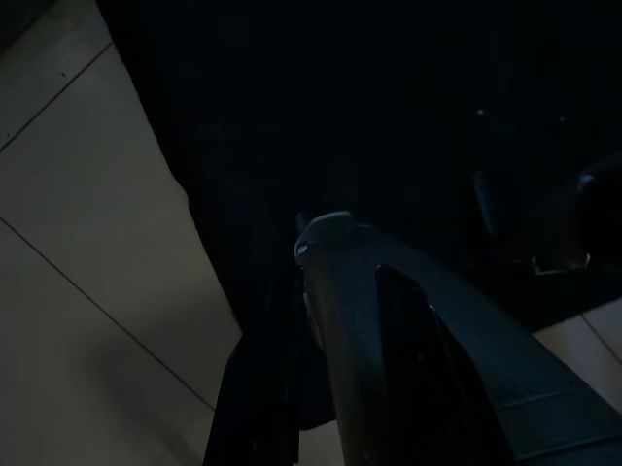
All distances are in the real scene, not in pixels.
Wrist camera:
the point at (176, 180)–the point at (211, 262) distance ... 14.9 centimetres.
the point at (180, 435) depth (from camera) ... 72.4 centimetres.
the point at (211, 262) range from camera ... 67.5 centimetres.
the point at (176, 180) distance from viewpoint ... 64.9 centimetres.
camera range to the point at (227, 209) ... 64.8 centimetres.
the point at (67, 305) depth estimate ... 66.9 centimetres.
